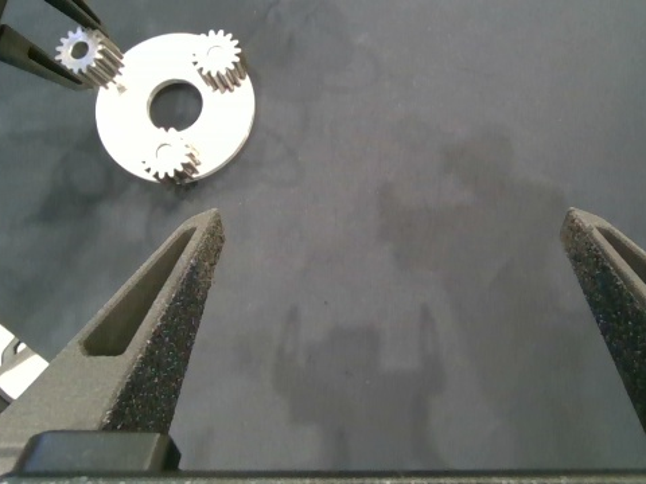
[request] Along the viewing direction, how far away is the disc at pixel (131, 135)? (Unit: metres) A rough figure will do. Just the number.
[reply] 0.39
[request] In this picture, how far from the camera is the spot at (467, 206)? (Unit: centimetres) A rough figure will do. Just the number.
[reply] 36
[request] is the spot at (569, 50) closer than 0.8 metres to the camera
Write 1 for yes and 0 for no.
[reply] 1
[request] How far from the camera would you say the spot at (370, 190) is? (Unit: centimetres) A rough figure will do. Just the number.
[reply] 37
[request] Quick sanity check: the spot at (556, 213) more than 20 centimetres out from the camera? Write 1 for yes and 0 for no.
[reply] 1
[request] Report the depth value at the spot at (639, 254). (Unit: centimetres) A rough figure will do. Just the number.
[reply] 9
